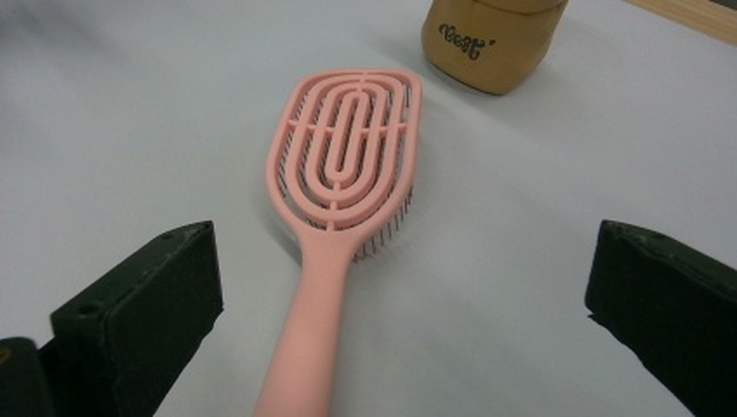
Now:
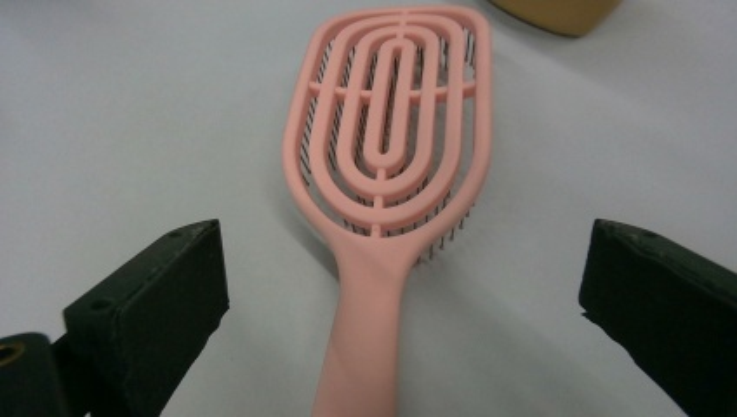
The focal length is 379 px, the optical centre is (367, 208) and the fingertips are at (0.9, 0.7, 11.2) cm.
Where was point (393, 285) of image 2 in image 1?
[340, 265]
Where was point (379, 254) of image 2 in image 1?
[331, 243]
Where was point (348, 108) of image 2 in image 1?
[316, 139]
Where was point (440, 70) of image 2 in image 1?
[385, 114]
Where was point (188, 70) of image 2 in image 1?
[195, 109]
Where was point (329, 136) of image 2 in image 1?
[301, 159]
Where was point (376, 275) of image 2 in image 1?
[328, 260]
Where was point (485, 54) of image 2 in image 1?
[416, 103]
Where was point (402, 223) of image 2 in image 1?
[351, 220]
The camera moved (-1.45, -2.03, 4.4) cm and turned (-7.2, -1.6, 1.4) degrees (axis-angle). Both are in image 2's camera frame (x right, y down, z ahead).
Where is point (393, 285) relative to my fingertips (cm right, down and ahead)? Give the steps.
Same point in image 1: (340, 265)
Lens distortion: small
Without the rotation = (340, 265) rotated by (7.2, 1.6, -1.4) degrees = (352, 217)
Parallax in y = 217 - 285 = -68 px
Pixels from centre = 217 - 208 = 9 px
Depth = (focal length * move down - pixels from centre * move ahead) / parallax = (379 * (-2.03) - 9 * 4.4) / (-68) = (-769.37 - 39.6) / (-68) = -808.97 / (-68) = 11.9 cm
Right of the camera = (x - centre x) * depth / focal length = (393 - 367) * 11.9 / 379 = 0.8 cm
Down from the camera = (y - centre y) * depth / focal length = (285 - 208) * 11.9 / 379 = 2.4 cm
Offset = (right, down, depth) - fingertips = (0.8, 2.4, 11.9) - (0.9, 0.7, 11.2) = (-0.1, 1.7, 0.7) cm
Would closing now pinch that exact spot? no
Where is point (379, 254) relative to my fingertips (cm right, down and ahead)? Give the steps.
Same point in image 1: (331, 243)
Lens distortion: small
Without the rotation = (331, 243) rotated by (7.2, 1.6, -1.4) degrees = (342, 196)
Parallax in y = 196 - 254 = -58 px
Pixels from centre = 196 - 208 = -12 px
Depth = (focal length * move down - pixels from centre * move ahead) / parallax = (379 * (-2.03) - (-12) * 4.4) / (-58) = (-769.37 - (-52.8)) / (-58) = -716.57 / (-58) = 12.4 cm
Right of the camera = (x - centre x) * depth / focal length = (379 - 367) * 12.4 / 379 = 0.4 cm
Down from the camera = (y - centre y) * depth / focal length = (254 - 208) * 12.4 / 379 = 1.5 cm
Offset = (right, down, depth) - fingertips = (0.4, 1.5, 12.4) - (0.9, 0.7, 11.2) = (-0.5, 0.8, 1.2) cm
Would closing now pinch that exact spot? maybe
